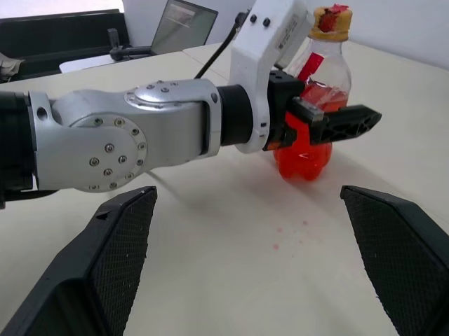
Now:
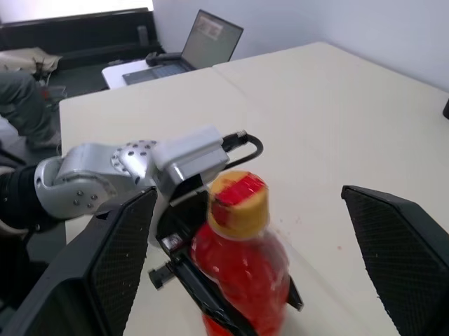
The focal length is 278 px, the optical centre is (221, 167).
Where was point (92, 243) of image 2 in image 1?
on the gripper
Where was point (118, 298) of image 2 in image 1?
on the gripper
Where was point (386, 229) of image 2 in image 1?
on the gripper
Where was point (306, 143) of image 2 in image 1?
hidden
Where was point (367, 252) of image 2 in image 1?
on the gripper
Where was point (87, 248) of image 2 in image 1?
on the gripper
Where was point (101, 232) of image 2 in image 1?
on the gripper
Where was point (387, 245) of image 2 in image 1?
on the gripper
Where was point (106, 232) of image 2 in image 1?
on the gripper
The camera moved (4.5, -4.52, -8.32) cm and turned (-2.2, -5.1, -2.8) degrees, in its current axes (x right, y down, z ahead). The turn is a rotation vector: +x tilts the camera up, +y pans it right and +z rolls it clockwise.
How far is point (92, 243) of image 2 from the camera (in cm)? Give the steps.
In image 1: it moves with the camera, so can't triangulate
Estimated depth ≈ 6.5 cm
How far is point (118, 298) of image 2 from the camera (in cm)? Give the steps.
In image 1: it moves with the camera, so can't triangulate
Estimated depth ≈ 7.0 cm
